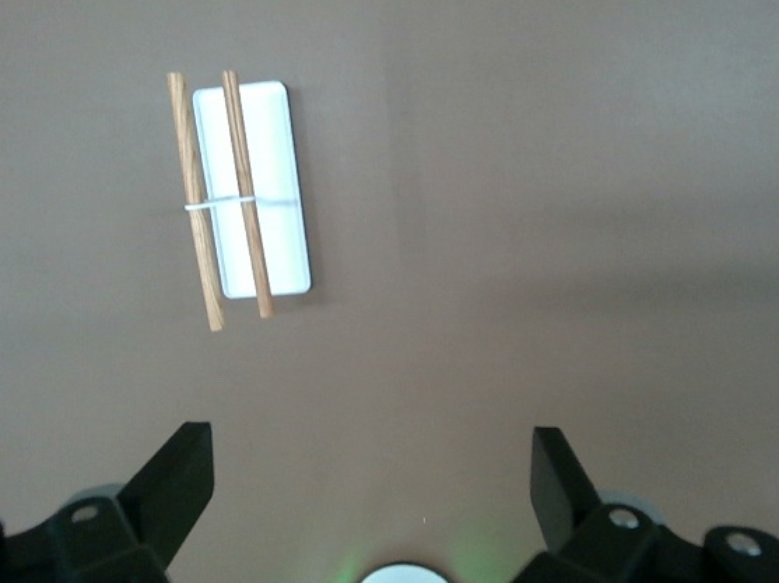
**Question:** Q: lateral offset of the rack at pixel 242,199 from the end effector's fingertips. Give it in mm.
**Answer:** 149 millimeters to the left.

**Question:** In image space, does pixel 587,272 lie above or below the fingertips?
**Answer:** Above.

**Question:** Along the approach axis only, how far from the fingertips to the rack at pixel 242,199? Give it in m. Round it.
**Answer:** 0.37 meters.

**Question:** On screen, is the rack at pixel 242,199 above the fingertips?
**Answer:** Yes.

